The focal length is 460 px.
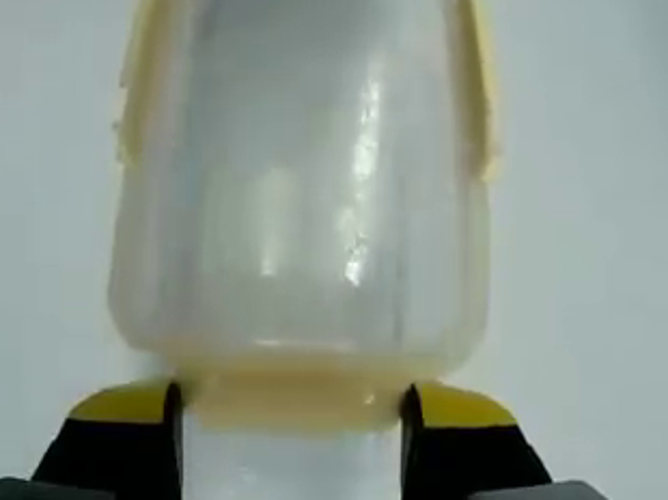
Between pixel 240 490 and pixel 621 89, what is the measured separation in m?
0.357

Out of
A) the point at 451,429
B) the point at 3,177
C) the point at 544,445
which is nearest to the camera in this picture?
the point at 451,429

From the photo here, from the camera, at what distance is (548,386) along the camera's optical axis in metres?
0.240

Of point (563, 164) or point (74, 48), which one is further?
point (563, 164)

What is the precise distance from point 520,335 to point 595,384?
0.240 ft

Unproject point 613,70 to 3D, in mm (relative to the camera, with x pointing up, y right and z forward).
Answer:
(124, 214, 277)

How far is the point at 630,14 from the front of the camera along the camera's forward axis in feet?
0.957

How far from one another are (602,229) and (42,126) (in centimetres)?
34.0

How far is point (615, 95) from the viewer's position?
0.897 feet

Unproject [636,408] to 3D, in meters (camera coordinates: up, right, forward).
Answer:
(-0.116, 0.210, 0.252)

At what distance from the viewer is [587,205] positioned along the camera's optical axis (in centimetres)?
25.7

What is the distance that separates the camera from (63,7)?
21.3cm

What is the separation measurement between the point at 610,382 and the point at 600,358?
0.070ft

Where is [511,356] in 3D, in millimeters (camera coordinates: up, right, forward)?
(-61, 99, 237)

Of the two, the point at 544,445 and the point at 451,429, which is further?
the point at 544,445

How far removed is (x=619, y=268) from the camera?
10.13 inches

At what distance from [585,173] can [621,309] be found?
0.092 metres

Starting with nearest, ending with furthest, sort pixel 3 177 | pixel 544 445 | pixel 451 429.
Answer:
1. pixel 451 429
2. pixel 3 177
3. pixel 544 445

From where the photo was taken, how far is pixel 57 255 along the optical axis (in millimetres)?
202

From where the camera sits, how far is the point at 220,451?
0.678 feet

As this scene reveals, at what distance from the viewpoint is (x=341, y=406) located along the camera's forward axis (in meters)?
0.118

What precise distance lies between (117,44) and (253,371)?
0.671ft

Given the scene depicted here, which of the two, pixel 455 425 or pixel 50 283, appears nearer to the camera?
pixel 455 425
